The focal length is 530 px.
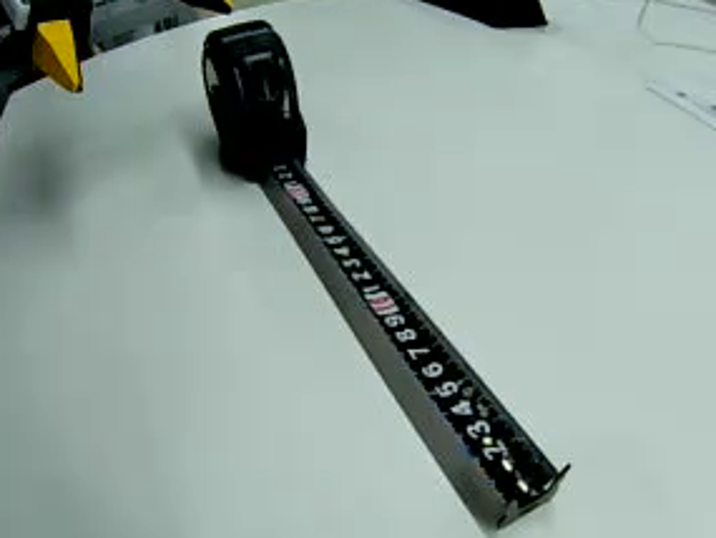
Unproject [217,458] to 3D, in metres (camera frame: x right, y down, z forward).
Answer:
(-0.053, 0.069, 0.182)

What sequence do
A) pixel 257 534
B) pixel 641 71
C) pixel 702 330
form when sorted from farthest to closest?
pixel 641 71 → pixel 702 330 → pixel 257 534

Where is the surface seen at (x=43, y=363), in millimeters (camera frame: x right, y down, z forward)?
(-151, 42, 220)

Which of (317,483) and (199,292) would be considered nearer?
(317,483)

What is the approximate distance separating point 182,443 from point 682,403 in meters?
0.201

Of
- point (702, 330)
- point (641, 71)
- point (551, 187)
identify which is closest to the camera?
point (702, 330)

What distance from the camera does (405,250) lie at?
25.9cm

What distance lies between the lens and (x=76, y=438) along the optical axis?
190 millimetres

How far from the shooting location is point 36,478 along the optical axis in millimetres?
176

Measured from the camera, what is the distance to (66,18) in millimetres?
262

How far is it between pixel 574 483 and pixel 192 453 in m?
0.140

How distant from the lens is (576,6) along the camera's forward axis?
2.000 ft

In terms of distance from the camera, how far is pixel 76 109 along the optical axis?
0.451 meters

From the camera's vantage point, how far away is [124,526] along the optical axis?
0.162 m

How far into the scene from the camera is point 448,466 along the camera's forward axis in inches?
6.90

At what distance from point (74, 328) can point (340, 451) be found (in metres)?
0.149

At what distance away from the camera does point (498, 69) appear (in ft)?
1.400

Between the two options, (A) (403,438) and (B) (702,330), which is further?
(B) (702,330)

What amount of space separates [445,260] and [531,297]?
1.78 inches

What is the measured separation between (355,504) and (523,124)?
0.283m

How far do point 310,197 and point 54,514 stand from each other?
198 mm

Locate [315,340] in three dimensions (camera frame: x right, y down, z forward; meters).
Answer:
(-0.018, 0.030, 0.221)

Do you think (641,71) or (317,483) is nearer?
(317,483)
